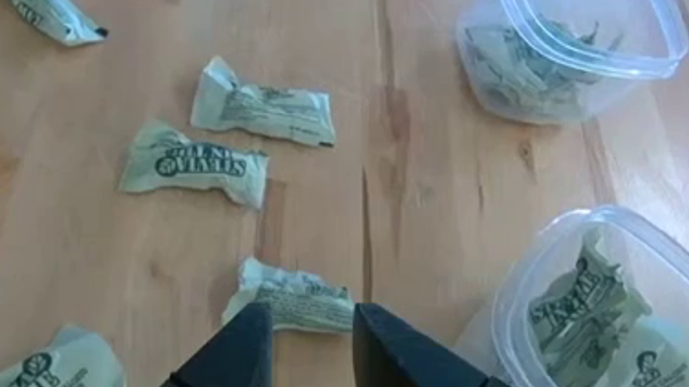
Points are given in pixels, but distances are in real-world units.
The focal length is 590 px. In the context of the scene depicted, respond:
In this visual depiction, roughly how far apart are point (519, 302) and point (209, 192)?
0.378 feet

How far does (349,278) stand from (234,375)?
0.154 meters

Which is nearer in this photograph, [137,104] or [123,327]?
[123,327]

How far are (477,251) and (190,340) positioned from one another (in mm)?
126

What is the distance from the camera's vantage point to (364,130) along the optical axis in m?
0.267

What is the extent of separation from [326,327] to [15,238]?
0.358ft

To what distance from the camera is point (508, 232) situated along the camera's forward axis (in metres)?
0.268

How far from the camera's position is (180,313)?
0.641 ft

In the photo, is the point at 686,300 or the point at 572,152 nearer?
the point at 686,300

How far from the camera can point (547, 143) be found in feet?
1.004

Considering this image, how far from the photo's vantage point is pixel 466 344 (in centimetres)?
22.6

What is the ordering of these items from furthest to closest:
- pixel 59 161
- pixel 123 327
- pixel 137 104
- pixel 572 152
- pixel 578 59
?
pixel 572 152 > pixel 578 59 > pixel 137 104 > pixel 59 161 > pixel 123 327

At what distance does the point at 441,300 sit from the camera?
0.238 m

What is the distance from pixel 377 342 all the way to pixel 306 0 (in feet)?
0.774

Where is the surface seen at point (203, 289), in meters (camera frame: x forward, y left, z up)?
(0.203, 0.049, -0.033)

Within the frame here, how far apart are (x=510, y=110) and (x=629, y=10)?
0.229 ft

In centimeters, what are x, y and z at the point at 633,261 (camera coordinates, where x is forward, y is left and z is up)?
(21.6, -9.8, -2.4)

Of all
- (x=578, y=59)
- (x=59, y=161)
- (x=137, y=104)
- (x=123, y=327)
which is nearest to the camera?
(x=123, y=327)

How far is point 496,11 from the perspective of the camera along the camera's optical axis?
27.5 cm

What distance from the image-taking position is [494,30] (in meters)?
0.280

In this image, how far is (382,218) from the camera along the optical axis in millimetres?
247

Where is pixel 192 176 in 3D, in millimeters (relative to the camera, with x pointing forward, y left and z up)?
(213, 55, 6)

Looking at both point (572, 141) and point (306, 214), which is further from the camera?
point (572, 141)
